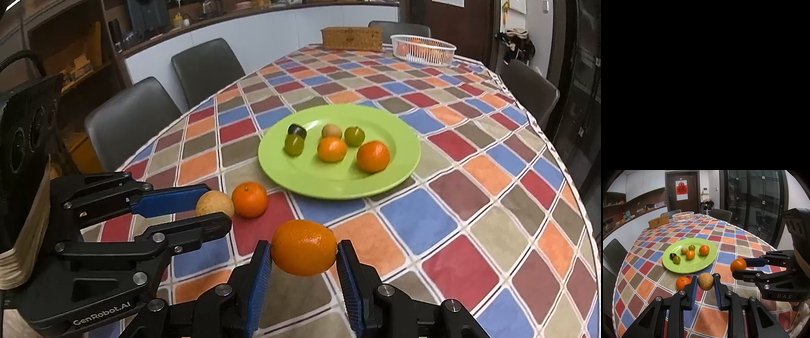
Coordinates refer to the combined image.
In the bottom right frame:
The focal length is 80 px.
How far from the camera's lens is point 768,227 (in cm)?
94.3

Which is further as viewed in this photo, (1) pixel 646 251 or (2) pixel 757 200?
(2) pixel 757 200

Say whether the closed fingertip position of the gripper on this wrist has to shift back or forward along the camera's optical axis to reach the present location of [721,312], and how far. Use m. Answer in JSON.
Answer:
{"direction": "forward", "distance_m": 0.021}

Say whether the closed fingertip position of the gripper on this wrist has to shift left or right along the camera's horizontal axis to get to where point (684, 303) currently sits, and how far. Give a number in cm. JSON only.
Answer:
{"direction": "left", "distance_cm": 2.1}

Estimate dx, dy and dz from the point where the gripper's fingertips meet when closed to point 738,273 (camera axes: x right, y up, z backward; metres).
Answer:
(0.054, 0.009, 0.010)

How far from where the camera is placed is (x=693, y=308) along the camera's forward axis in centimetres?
16.2

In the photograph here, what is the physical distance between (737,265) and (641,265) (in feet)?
1.235

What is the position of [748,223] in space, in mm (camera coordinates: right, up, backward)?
(841, 682, -1303)

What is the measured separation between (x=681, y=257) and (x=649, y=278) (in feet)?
0.511

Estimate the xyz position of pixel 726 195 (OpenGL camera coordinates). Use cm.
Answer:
(51.5, 151.6, -145.2)

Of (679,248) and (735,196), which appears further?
(735,196)

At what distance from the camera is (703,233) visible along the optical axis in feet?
1.584

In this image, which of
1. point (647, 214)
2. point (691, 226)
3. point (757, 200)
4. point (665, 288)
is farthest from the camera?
point (647, 214)

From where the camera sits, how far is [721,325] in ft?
0.417

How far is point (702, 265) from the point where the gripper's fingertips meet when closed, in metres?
0.120

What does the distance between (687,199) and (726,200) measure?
3.751 feet

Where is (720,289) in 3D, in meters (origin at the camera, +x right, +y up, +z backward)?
(0.018, -0.037, -0.088)

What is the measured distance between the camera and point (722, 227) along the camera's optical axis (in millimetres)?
569

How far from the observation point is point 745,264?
0.133 m

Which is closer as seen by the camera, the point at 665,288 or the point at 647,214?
the point at 665,288

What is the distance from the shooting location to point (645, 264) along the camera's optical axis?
0.284m

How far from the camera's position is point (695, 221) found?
0.734m

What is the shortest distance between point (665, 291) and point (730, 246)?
0.324m

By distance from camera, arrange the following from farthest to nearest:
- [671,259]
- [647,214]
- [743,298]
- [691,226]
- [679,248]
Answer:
[647,214] → [691,226] → [679,248] → [671,259] → [743,298]

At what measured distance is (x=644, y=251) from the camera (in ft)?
1.206

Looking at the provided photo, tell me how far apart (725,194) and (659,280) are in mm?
2104

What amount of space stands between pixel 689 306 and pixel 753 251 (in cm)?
36.2
